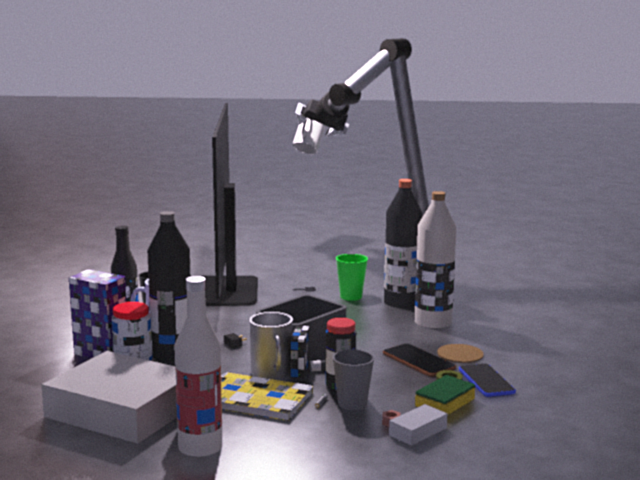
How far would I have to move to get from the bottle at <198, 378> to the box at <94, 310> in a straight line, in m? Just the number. 0.49
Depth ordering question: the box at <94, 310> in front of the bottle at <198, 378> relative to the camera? No
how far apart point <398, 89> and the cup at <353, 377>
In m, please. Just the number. 0.89
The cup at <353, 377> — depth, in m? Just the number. 1.72
